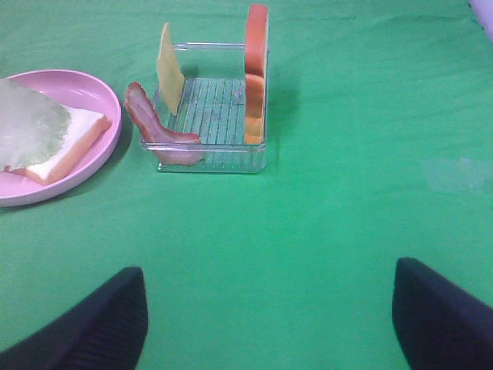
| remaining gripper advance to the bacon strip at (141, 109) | 13.2 inches |
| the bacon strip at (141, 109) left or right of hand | left |
